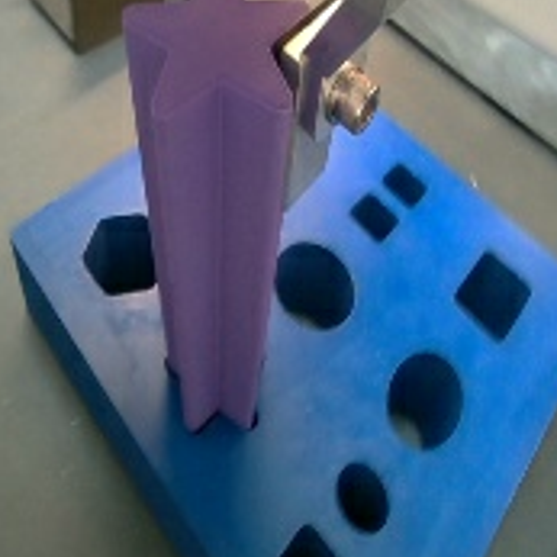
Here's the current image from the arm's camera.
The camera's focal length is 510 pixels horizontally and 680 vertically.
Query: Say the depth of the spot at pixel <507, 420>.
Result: 9 in
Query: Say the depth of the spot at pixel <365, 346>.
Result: 10 in
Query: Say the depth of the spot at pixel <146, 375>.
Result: 9 in
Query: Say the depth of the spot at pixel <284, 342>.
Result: 9 in
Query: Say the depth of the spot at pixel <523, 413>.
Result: 9 in
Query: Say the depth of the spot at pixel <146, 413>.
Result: 9 in
